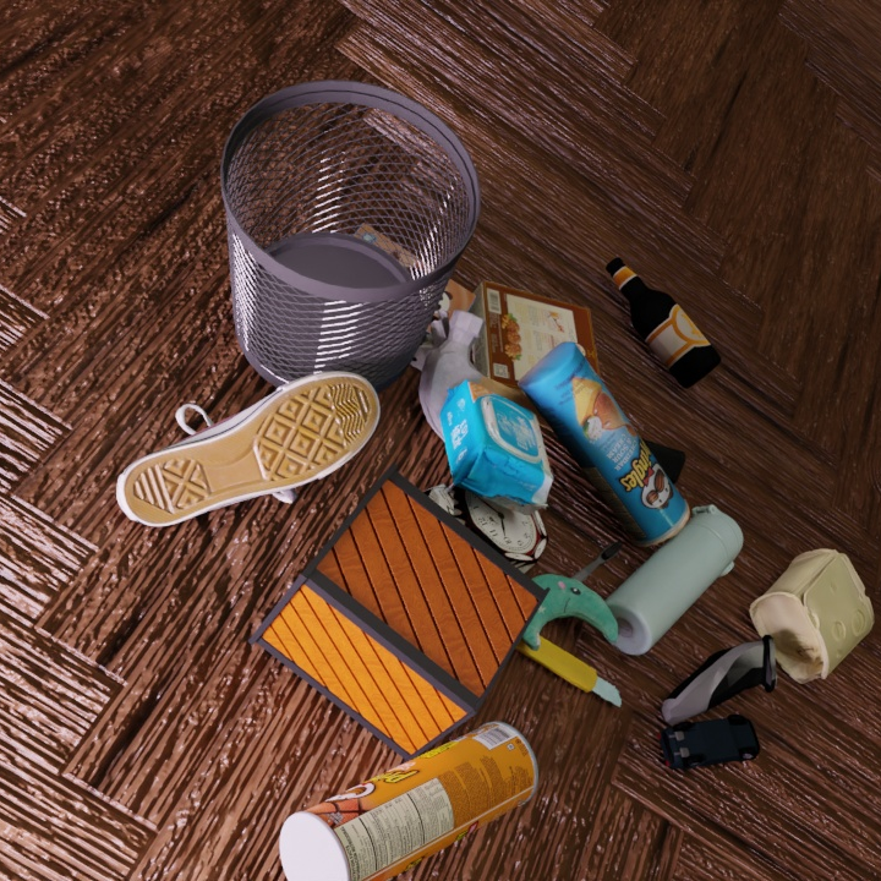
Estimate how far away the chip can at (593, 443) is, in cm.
116.1
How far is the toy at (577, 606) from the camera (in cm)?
108.6
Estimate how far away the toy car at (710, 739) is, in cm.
110.6
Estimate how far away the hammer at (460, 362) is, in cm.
120.0
